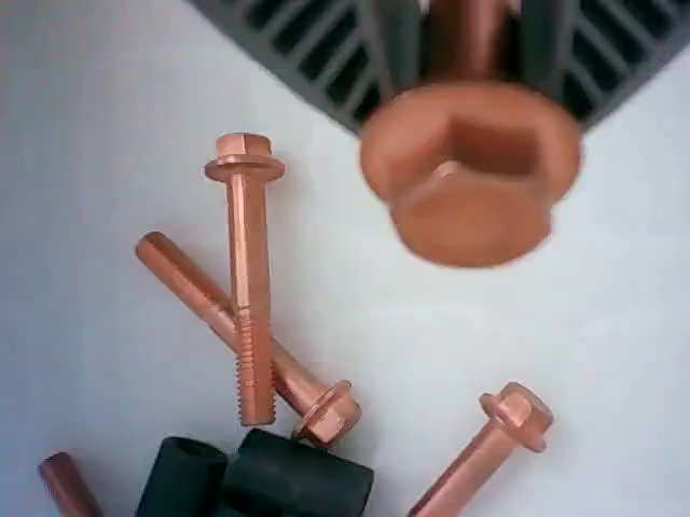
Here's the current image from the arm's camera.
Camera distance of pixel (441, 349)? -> It's roughly 28.4 cm from the lens.
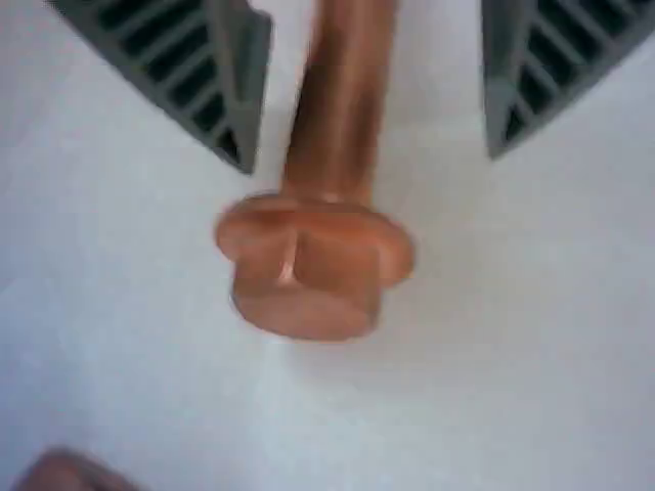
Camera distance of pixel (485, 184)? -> It's roughly 12.4 cm from the lens.
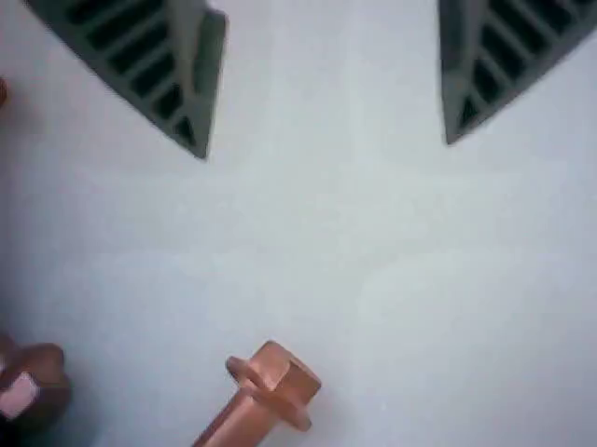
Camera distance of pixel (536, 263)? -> It's roughly 20.4 cm from the lens.
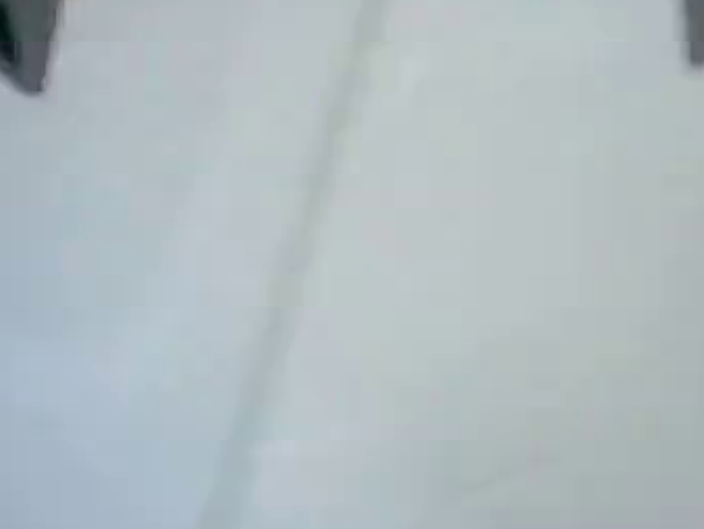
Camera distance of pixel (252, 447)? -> It's roughly 19.0 cm from the lens.
